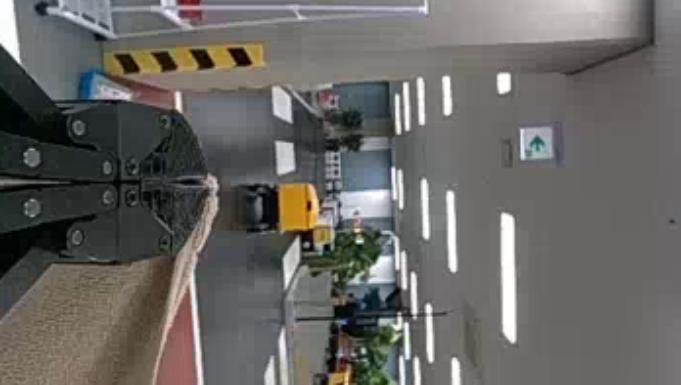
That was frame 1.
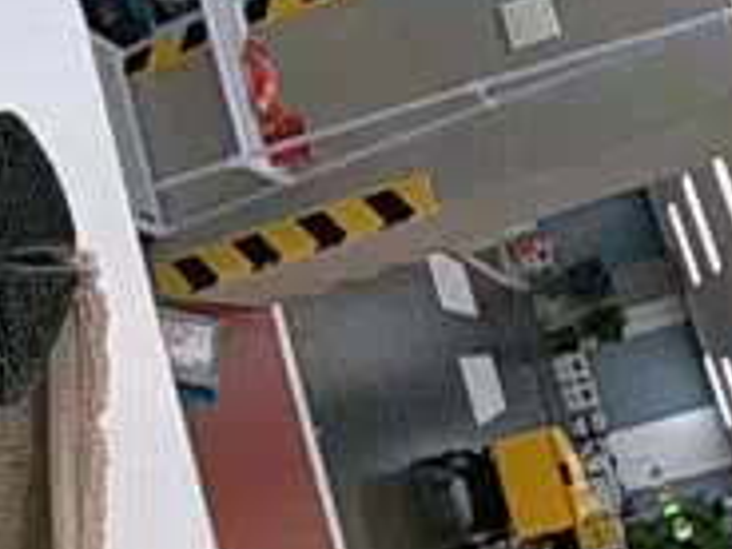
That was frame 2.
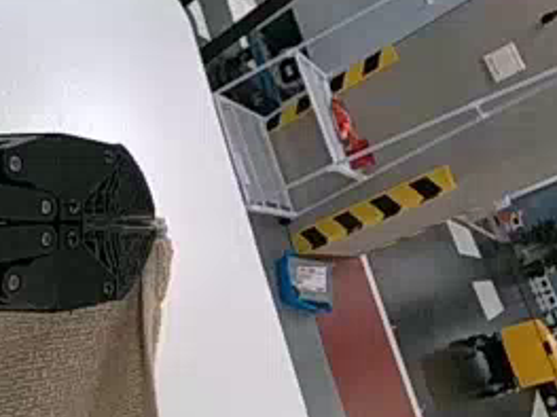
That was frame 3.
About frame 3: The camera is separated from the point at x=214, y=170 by 0.4 m.
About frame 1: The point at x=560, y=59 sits 2.4 m from the camera.
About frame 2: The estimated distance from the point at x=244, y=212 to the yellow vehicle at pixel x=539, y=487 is 3.0 m.
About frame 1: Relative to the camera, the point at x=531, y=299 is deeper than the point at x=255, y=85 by 1.0 m.
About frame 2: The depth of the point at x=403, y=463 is 4.4 m.
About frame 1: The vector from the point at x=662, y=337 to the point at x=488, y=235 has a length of 2.8 m.
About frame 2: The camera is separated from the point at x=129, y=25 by 2.5 m.
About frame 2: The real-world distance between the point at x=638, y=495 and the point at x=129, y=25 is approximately 13.9 m.
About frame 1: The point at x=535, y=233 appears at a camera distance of 3.5 m.
